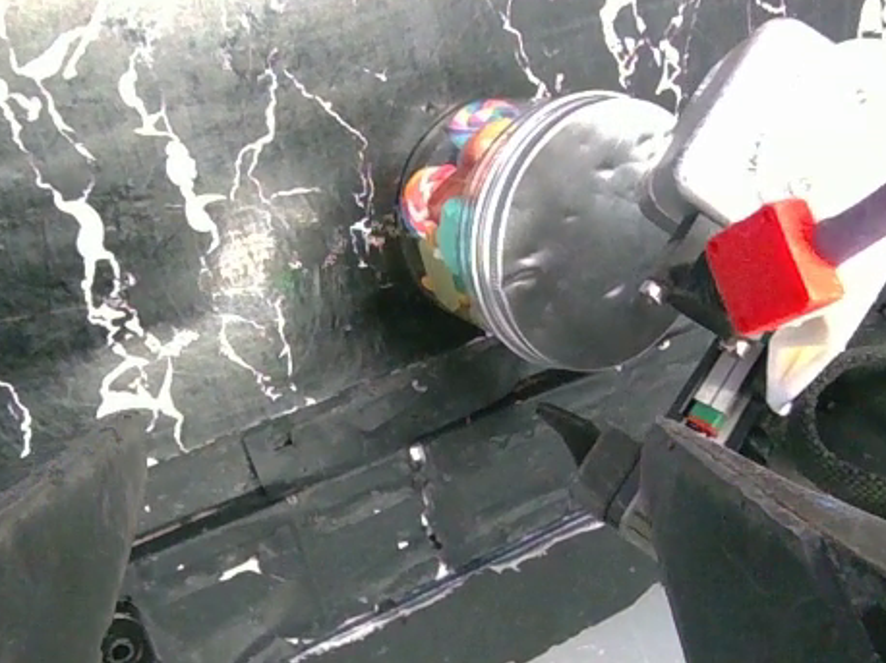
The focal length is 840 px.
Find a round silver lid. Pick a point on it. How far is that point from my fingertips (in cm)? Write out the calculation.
Where the fingertips would meet: at (389, 438), depth ≈ 14.9 cm
Round silver lid: at (569, 244), depth ≈ 24.3 cm
Forward = object depth − fingertip depth = 24.3 − 14.9 = 9.4 cm
Right of the fingertips ≈ 5.1 cm
Down from the fingertips ≈ -4.5 cm
Total distance = √(forward² + right² + down²) = √(9.4² + 5.1² + (-4.5)²) = 11.6 cm
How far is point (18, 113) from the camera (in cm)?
23.6
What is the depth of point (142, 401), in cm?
27.0
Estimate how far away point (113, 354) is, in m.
0.263
